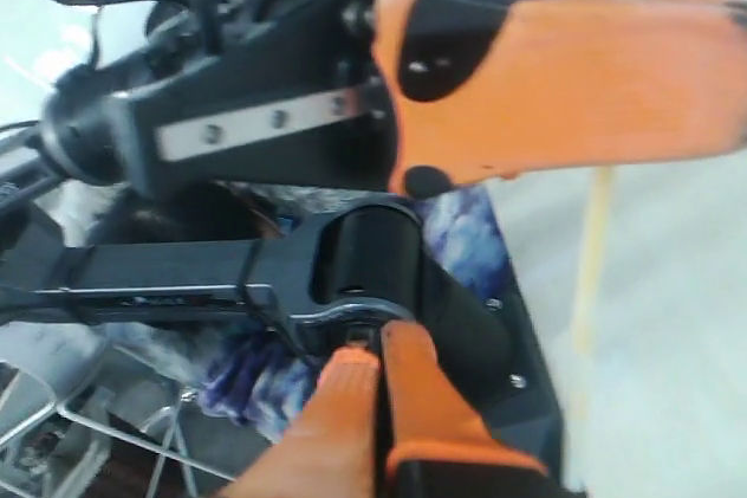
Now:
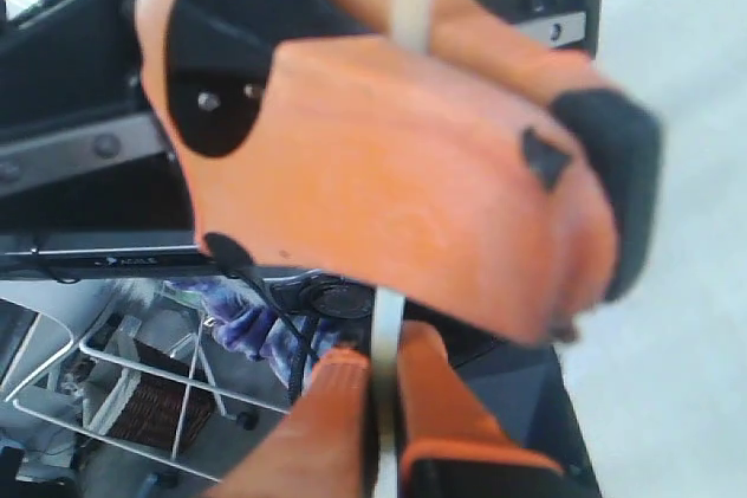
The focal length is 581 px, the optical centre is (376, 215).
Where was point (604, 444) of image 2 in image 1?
[610, 493]
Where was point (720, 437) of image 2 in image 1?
[720, 482]
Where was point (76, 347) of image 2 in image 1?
[54, 410]
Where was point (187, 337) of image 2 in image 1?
[162, 412]
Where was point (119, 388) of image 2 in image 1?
[87, 462]
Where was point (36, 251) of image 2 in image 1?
[66, 289]
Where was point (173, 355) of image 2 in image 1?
[145, 430]
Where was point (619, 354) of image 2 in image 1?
[622, 406]
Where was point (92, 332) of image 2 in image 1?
[72, 398]
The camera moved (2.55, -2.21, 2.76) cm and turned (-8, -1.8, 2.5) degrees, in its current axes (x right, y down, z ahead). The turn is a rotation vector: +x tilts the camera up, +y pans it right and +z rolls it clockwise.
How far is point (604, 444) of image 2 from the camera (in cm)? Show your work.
Same point in image 1: (610, 493)
Lens distortion: small
With the camera's turn undone = (610, 493) rotated by (8, 1.8, -2.5) degrees = (628, 392)
Shift in y = 392 - 444 = -52 px
Pixels from centre = 392 - 215 = 177 px
Depth = (focal length · move down - pixels from centre · move ahead) / shift = (581 · (-2.21) - 177 · 2.76) / (-52) = (-1284.01 - 488.52) / (-52) = -1772.53 / (-52) = 34.1 cm
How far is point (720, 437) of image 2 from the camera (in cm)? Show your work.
Same point in image 1: (720, 482)
Lens distortion: small
With the camera's turn undone = (720, 482) rotated by (8, 1.8, -2.5) degrees = (736, 378)
Shift in y = 378 - 437 = -59 px
Pixels from centre = 378 - 215 = 163 px
Depth = (focal length · move down - pixels from centre · move ahead) / shift = (581 · (-2.21) - 163 · 2.76) / (-59) = (-1284.01 - 449.88) / (-59) = -1733.89 / (-59) = 29.4 cm
